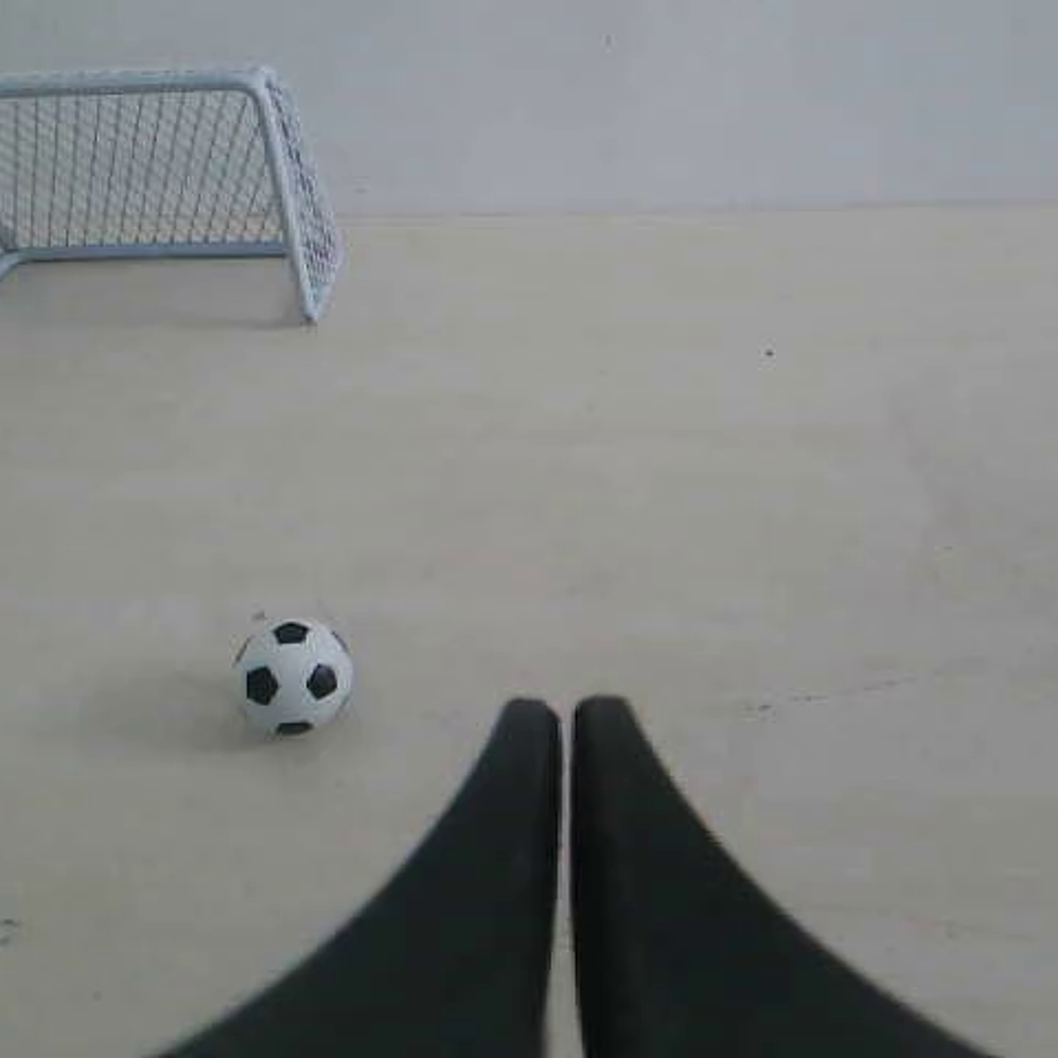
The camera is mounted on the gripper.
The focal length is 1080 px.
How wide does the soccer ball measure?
Approx. 3.4 cm
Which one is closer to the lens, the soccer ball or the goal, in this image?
The soccer ball
